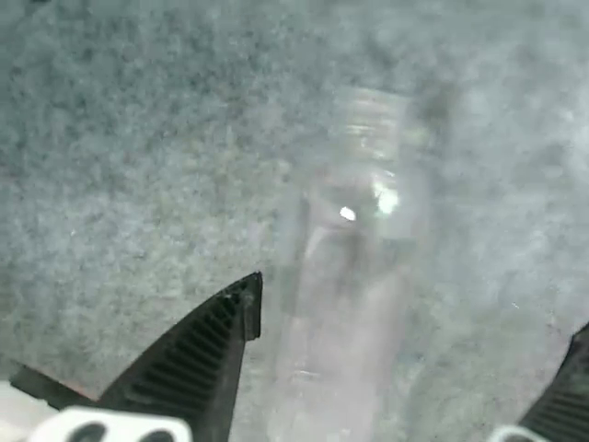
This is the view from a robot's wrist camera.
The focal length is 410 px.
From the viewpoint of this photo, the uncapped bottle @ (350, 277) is 0.151 m away.
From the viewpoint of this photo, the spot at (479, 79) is 0.128 m away.
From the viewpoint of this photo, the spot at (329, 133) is 0.131 m away.
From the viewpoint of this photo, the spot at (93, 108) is 0.125 m away.
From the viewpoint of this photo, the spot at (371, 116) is 0.130 m away.
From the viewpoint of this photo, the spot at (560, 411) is 0.077 m away.
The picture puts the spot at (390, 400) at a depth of 0.176 m.
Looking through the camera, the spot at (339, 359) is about 0.165 m away.
